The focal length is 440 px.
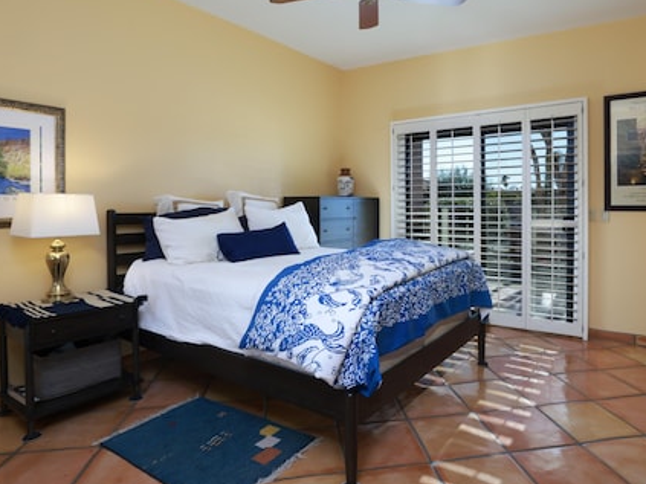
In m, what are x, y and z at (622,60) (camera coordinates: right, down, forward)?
(2.58, -1.56, 3.44)

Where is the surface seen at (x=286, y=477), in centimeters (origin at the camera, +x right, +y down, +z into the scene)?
(-15, 105, 208)

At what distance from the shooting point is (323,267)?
2.39m

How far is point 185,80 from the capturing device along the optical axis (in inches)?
144

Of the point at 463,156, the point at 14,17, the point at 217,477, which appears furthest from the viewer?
the point at 463,156

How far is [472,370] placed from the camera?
3.19 meters

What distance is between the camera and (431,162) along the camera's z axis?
449cm

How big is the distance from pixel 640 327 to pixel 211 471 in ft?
11.6

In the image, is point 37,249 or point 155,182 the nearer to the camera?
point 37,249

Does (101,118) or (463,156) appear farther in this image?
(463,156)

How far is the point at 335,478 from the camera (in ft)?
6.74

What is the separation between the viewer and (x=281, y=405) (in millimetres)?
2779

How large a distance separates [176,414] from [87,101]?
2.15 metres

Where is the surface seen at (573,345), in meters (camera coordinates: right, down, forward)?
(2.16, 0.88, 3.65)

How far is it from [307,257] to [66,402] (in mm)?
1635

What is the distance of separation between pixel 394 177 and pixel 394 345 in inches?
116

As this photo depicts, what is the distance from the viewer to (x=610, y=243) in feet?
12.0

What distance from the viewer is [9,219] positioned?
280cm

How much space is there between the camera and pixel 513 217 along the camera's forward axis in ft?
13.1

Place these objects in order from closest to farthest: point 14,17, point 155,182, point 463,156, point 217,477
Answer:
point 217,477 → point 14,17 → point 155,182 → point 463,156

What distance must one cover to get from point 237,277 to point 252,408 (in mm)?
828

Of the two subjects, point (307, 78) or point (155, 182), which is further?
point (307, 78)

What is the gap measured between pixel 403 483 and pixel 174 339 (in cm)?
156
